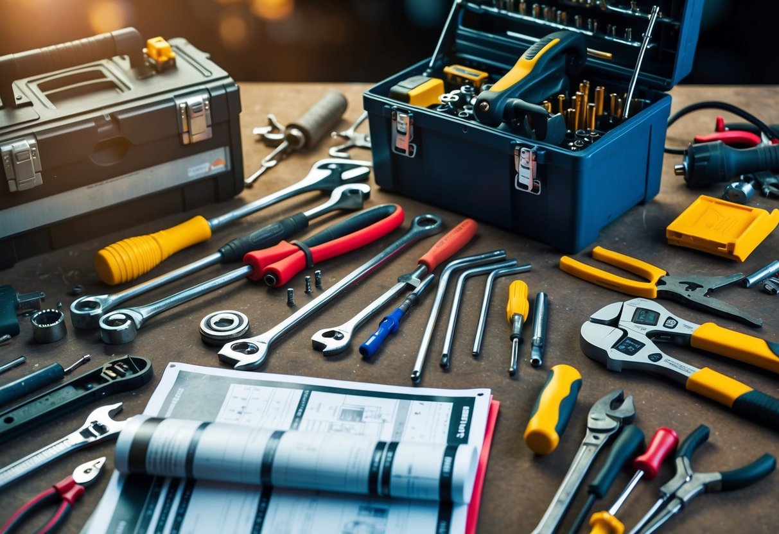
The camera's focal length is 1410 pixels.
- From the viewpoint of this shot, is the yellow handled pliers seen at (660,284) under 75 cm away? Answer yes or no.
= no
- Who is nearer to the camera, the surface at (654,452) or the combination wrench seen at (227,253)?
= surface at (654,452)
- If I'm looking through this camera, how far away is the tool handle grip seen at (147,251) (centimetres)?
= 119.8
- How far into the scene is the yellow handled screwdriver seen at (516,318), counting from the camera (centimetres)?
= 111.9
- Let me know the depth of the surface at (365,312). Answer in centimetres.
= 114.6
